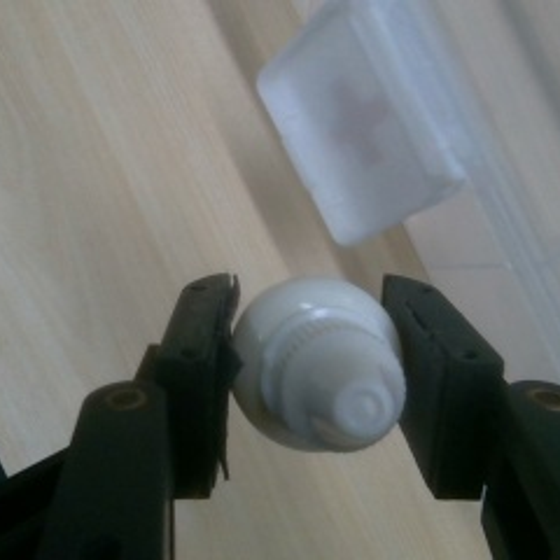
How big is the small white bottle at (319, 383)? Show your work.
True span: about 3.0 cm
Edge pixels: (319, 278), (319, 449)
Apparent span = 449 - 278 = 171 px
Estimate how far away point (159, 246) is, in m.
0.231
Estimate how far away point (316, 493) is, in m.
0.238
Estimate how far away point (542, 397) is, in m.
0.070
